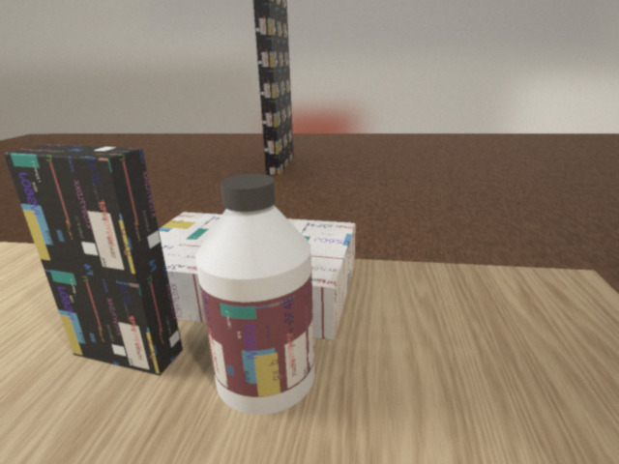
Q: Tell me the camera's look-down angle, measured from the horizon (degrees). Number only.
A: 24
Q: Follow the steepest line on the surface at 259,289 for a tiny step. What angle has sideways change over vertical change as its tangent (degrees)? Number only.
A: 0
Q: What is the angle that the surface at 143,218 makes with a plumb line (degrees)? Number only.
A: 0
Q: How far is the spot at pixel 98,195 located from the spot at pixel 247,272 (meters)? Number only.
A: 0.102
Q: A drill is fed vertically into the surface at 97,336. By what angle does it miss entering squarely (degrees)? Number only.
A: 90
